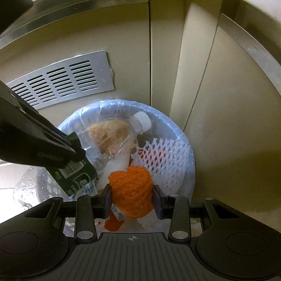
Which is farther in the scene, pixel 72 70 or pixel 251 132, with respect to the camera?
pixel 72 70

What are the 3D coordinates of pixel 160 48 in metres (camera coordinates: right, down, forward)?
(0.029, -0.126, 0.197)

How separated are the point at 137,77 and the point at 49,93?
0.145 meters

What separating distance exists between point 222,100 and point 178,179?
11.9 cm

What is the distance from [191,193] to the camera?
0.199 metres

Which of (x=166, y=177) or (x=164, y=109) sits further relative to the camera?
(x=164, y=109)

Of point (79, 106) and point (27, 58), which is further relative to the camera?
point (79, 106)

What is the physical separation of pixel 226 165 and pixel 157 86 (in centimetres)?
17.5

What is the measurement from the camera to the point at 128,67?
219 millimetres

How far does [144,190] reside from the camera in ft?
0.409

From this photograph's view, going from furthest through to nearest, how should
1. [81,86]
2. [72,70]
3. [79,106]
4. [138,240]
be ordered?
[79,106] > [81,86] > [72,70] > [138,240]

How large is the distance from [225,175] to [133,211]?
0.099 metres

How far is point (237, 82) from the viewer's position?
106 mm

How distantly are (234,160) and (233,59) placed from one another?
0.088 meters

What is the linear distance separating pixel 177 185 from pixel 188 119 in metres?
0.102

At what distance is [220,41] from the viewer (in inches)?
4.30

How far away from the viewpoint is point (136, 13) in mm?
145

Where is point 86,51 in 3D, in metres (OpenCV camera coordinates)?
(-0.067, -0.117, 0.179)

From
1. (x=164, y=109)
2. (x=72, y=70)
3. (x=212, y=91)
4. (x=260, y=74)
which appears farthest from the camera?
(x=164, y=109)

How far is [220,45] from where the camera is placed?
11.1cm

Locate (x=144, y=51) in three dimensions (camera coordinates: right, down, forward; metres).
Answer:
(0.007, -0.121, 0.198)

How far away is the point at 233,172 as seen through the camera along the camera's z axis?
13.3cm

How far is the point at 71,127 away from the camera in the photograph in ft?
0.865
